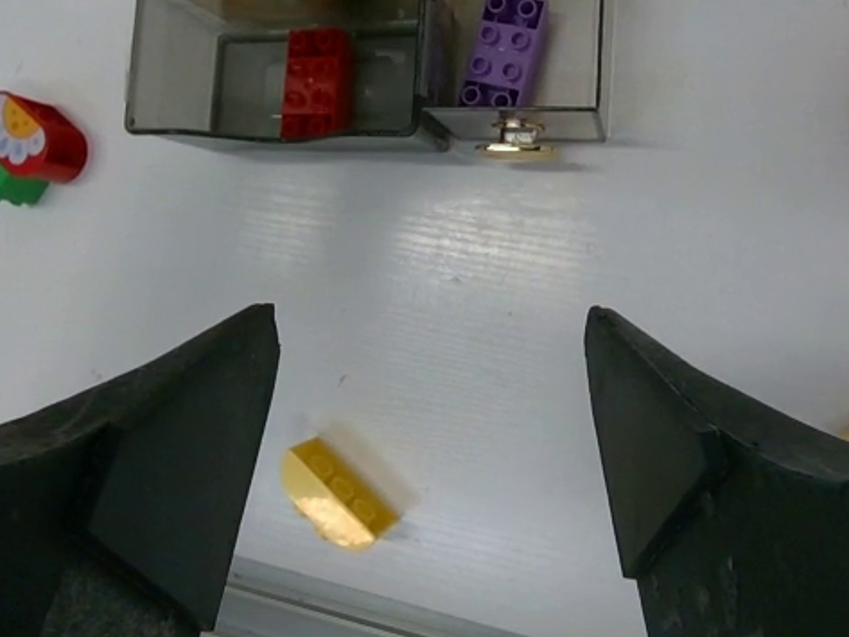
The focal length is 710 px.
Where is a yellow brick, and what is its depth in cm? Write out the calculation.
Pixel: (341, 490)
Endpoints: (286, 452), (374, 540)
Span in pixels = √((374 − 286)² + (540 − 452)²) = 124 px
Actual span ≈ 6.2 cm
Distance from the camera = focal length × actual span / span in pixels = 710 × 6.2 / 124 = 35.5 cm
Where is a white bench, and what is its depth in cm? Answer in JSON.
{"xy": [727, 259], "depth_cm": 33.5}
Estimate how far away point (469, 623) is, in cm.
35.8
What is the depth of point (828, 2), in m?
0.331
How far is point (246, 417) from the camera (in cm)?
12.9
